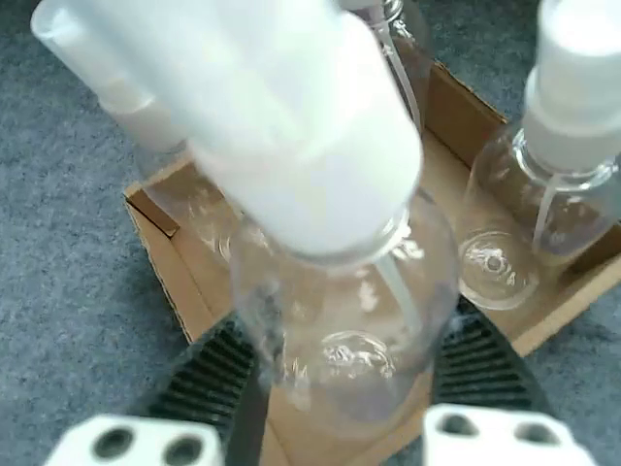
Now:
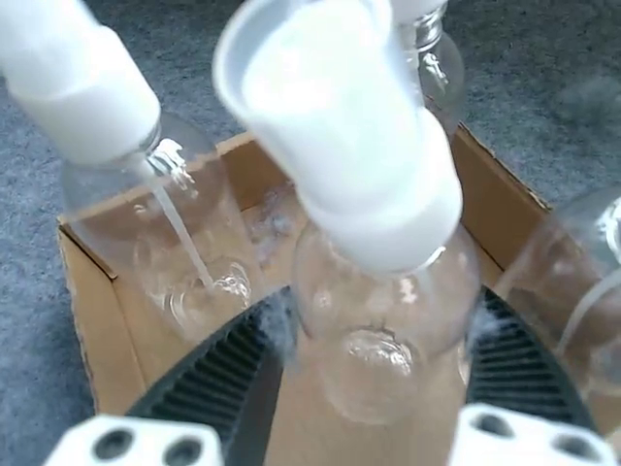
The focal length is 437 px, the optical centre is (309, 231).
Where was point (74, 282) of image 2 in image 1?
[146, 240]
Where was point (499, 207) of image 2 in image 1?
[479, 133]
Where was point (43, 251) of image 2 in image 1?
[110, 222]
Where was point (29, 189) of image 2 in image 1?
[86, 173]
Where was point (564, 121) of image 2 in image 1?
hidden
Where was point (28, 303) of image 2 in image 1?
[108, 264]
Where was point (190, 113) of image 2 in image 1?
hidden
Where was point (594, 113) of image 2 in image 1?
hidden
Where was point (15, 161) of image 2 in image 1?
[68, 150]
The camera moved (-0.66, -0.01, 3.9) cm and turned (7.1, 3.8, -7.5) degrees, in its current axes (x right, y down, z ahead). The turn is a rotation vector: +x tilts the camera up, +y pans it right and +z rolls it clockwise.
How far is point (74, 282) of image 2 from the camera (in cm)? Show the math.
In image 1: (146, 240)
Lens distortion: small
Without the rotation = (146, 240) rotated by (-7.1, -3.8, 7.5) degrees = (107, 271)
Parallax in x = 107 − 74 = 33 px
Pixels from centre = 107 − 309 = -202 px
Depth = (focal length × move right − pixels from centre × move ahead) / parallax = (437 × (-0.66) − (-202) × 3.9) / 33 = (-288.42 − (-787.8)) / 33 = 499.38 / 33 = 15.1 cm
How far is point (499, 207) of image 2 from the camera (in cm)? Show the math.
In image 1: (479, 133)
Lens distortion: small
Without the rotation = (479, 133) rotated by (-7.1, -3.8, 7.5) degrees = (451, 210)
Parallax in x = 451 − 499 = -48 px
Pixels from centre = 451 − 309 = 142 px
Depth = (focal length × move right − pixels from centre × move ahead) / parallax = (437 × (-0.66) − 142 × 3.9) / (-48) = (-288.42 − 553.8) / (-48) = -842.22 / (-48) = 17.5 cm
